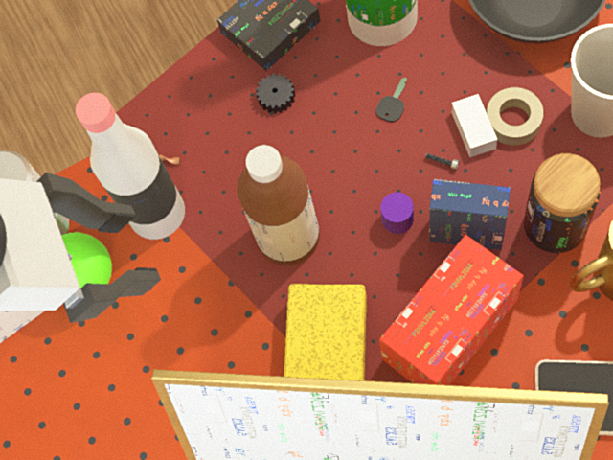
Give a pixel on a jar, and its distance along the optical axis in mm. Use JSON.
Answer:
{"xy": [561, 203], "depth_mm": 977}

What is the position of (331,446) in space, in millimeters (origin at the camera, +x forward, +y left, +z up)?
(916, -21, -182)

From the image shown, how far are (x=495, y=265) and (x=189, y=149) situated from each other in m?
0.36

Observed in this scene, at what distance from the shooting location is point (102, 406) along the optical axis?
106.6 cm

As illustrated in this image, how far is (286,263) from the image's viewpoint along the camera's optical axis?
3.579 ft

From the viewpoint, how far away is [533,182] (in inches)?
39.65

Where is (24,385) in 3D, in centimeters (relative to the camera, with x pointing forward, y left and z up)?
(108.2, 28.0, -15.5)

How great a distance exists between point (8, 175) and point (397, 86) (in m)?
0.41

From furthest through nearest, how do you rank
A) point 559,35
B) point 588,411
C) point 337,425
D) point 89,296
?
point 559,35 > point 337,425 > point 588,411 > point 89,296

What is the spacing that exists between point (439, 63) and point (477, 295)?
295 mm

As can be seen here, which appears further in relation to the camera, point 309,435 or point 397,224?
point 397,224

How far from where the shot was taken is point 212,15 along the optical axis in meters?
2.17

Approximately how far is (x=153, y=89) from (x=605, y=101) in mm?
480

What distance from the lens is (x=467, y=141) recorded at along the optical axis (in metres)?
1.10

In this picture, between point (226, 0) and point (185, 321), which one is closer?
point (185, 321)

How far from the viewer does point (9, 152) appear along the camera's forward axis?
1.04 metres

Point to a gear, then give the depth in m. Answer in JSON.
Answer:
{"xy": [275, 93], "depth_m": 1.156}

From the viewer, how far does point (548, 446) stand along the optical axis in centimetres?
87.1

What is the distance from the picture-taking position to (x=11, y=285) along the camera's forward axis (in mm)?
702
